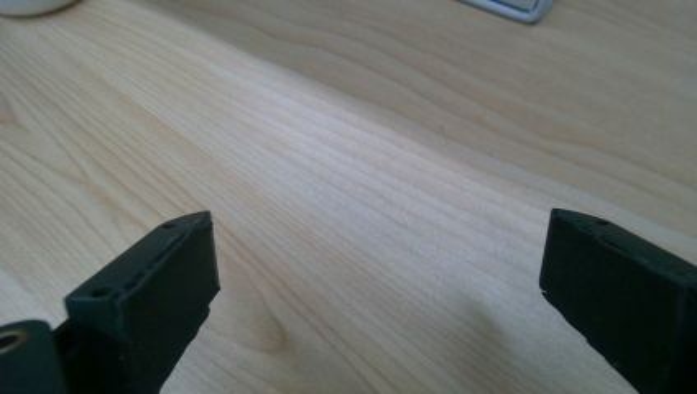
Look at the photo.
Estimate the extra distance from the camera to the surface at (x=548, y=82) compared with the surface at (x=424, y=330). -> 50 mm.
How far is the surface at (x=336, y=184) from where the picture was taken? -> 140 mm.
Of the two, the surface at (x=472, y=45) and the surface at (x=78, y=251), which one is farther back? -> The surface at (x=472, y=45).
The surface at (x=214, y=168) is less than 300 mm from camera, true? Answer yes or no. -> Yes.
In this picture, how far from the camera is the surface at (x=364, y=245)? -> 128 mm.
